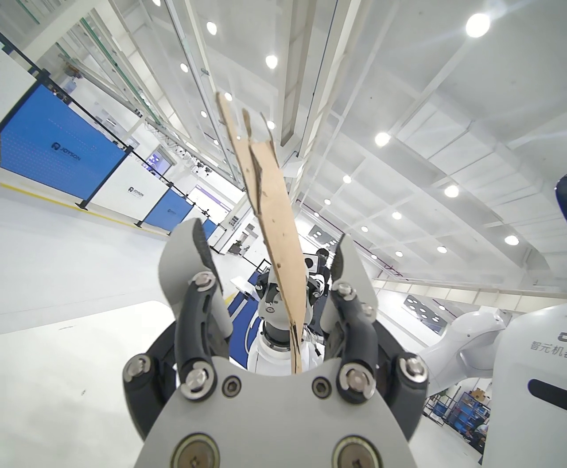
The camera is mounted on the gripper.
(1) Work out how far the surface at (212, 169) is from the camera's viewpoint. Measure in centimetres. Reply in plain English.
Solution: Estimated at 658 cm.
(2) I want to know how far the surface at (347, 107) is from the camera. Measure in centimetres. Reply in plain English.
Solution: The depth is 322 cm.
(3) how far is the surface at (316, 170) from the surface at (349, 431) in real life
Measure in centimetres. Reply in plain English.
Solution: That's roughly 557 cm.
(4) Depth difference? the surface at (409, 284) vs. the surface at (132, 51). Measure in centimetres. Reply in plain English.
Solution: by 209 cm
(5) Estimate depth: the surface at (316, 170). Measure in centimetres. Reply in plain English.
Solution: I'd estimate 523 cm.
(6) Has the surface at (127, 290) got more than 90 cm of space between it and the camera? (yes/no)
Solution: yes
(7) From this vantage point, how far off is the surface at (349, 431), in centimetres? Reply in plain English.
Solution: It's 5 cm away.
